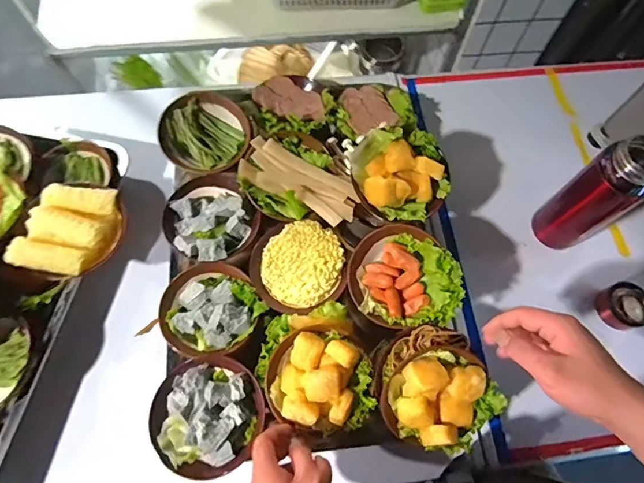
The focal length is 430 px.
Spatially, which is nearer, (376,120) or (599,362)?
(599,362)

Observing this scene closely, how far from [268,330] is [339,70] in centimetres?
142.2

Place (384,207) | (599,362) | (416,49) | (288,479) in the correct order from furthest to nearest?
(416,49), (384,207), (288,479), (599,362)

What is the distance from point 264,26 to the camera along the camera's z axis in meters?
1.22

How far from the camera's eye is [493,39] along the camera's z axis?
1103 millimetres

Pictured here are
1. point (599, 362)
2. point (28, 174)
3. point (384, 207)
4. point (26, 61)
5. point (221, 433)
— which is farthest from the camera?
point (26, 61)

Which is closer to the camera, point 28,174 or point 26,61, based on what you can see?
point 28,174

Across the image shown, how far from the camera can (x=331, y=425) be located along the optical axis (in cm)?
51.7

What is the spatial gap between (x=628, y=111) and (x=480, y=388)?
53.8cm

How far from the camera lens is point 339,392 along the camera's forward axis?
50.6 centimetres

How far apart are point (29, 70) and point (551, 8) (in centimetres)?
176.5

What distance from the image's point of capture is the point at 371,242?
0.55 metres

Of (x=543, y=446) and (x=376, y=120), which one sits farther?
(x=376, y=120)

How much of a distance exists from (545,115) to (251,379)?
687 millimetres

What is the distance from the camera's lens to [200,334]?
0.59m

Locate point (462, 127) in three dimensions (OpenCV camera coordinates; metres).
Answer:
(0.258, -0.207, 0.772)

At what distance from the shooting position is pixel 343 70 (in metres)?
1.73

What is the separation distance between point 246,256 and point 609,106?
2.293 ft

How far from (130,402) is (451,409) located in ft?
1.41

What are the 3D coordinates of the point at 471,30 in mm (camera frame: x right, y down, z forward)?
(382, -540, 1082)

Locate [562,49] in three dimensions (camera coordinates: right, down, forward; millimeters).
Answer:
(679, -542, 1182)

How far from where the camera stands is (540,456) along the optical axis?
577mm

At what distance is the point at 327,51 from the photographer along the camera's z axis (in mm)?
1490
